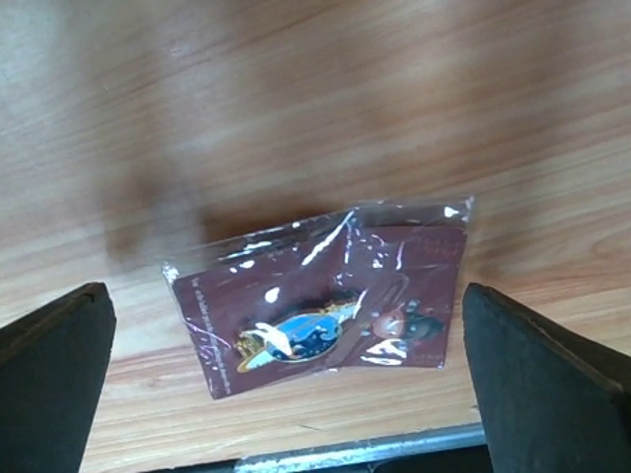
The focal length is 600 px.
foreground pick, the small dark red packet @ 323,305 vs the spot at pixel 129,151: the spot at pixel 129,151
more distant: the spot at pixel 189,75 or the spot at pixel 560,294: the spot at pixel 560,294
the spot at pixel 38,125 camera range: 12.3cm
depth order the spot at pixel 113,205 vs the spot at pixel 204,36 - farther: the spot at pixel 113,205
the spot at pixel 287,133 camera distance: 12.6cm
